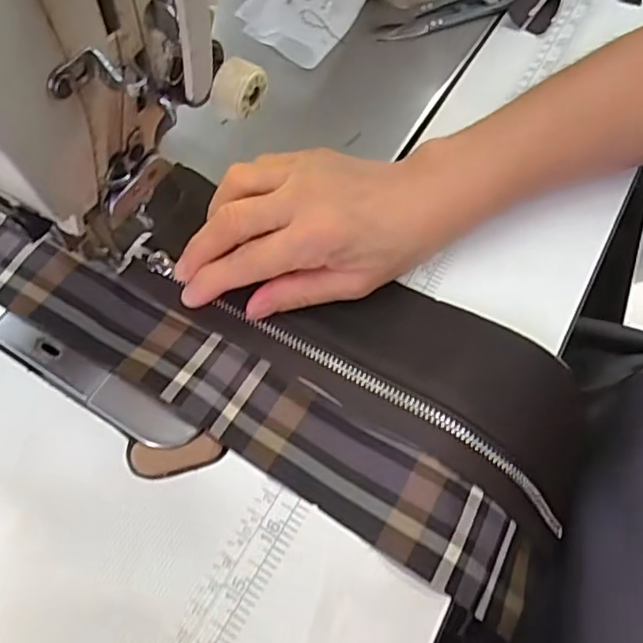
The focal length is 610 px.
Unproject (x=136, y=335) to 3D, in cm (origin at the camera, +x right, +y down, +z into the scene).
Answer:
(-8.9, 0.6, 29.6)

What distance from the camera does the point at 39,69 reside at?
6.15 inches

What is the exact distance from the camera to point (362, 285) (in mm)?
294

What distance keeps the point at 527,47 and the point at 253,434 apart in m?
0.31

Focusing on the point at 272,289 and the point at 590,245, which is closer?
the point at 272,289

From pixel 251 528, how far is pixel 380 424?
70 millimetres

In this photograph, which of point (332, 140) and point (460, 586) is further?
point (332, 140)

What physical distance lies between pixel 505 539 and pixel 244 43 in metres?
0.33

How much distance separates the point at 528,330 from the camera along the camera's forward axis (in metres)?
0.30

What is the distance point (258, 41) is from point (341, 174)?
159mm

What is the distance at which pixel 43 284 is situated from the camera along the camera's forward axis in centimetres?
30.4

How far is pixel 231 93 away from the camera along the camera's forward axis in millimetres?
198

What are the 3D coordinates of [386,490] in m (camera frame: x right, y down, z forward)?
(0.028, 0.071, 0.270)

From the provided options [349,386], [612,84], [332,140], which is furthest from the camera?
[332,140]

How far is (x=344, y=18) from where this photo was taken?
0.38 meters

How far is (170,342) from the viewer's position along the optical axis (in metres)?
0.29

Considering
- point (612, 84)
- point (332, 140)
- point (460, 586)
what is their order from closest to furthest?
point (460, 586) → point (612, 84) → point (332, 140)

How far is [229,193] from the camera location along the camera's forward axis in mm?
289

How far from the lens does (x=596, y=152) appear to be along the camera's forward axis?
1.086 feet

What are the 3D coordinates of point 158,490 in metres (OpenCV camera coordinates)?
(-0.070, 0.072, 0.270)

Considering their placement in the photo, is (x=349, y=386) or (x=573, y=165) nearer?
(x=349, y=386)

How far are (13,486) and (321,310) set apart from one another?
0.16 meters

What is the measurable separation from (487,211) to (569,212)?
0.07 m
